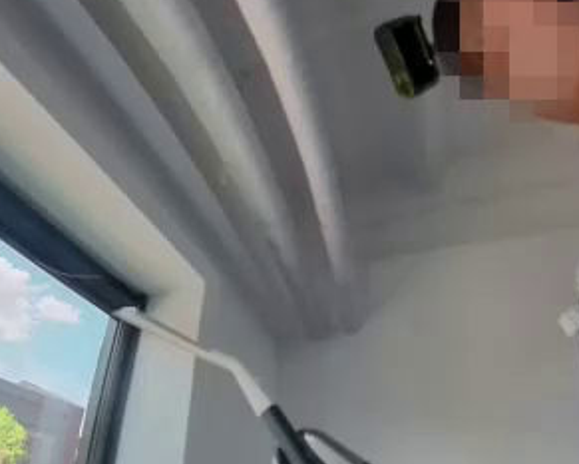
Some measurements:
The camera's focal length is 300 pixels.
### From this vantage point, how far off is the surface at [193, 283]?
0.856 metres or so.

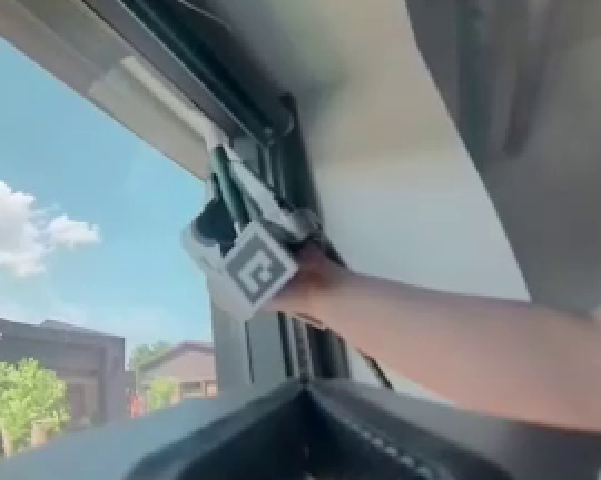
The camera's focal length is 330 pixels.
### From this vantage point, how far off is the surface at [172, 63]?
0.383 metres or so.

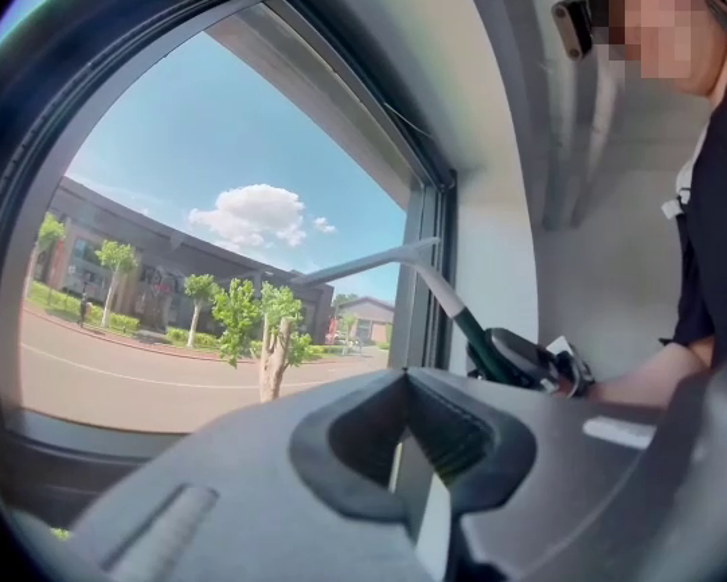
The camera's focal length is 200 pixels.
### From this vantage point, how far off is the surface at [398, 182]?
0.680 metres or so.

